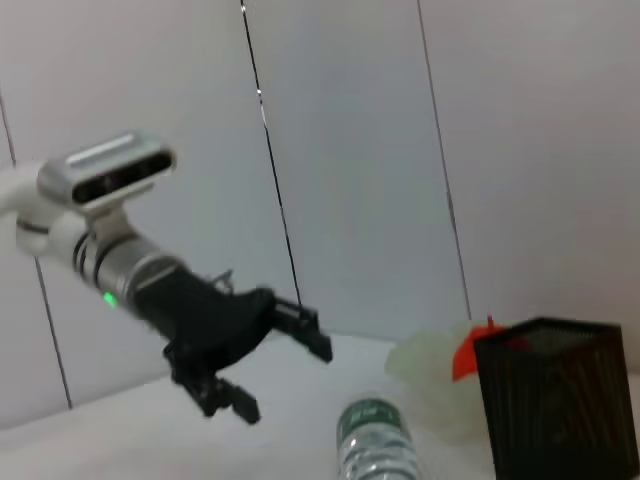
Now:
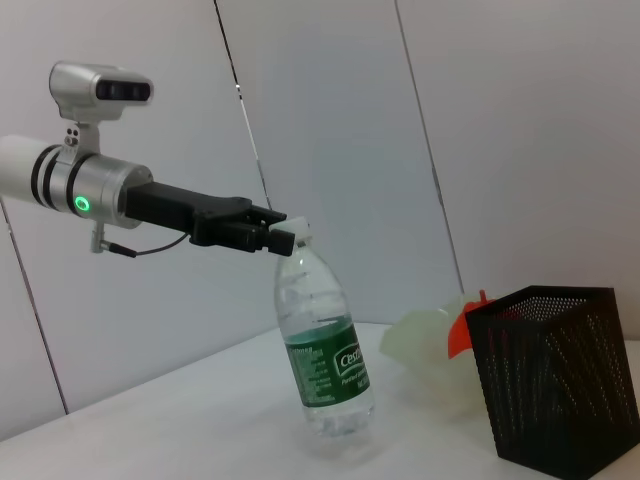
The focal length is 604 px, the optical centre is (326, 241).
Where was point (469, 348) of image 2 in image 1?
[474, 373]
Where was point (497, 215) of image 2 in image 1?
[508, 242]
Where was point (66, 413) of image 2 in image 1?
[69, 408]
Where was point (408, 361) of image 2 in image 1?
[412, 380]
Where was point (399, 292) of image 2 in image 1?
[406, 311]
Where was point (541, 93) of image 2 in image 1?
[559, 127]
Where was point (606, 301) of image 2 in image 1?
[613, 338]
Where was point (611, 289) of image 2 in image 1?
[618, 326]
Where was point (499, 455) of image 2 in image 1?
[497, 477]
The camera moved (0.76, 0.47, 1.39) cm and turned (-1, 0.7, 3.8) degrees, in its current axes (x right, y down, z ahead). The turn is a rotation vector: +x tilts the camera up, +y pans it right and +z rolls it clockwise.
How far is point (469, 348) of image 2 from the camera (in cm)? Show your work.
Same point in image 1: (474, 373)
Lens distortion: small
Without the rotation = (474, 373) rotated by (1, -0.7, -3.8) degrees = (474, 352)
Parallax in x = 474 − 469 = 5 px, too small to triangulate
Depth by eye ≈ 55.8 cm
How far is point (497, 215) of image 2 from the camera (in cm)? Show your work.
Same point in image 1: (508, 242)
Lens distortion: small
Without the rotation = (508, 242) rotated by (1, -0.7, -3.8) degrees = (499, 220)
Parallax in y = 220 − 215 = 5 px, too small to triangulate
Depth by eye ≈ 69.0 cm
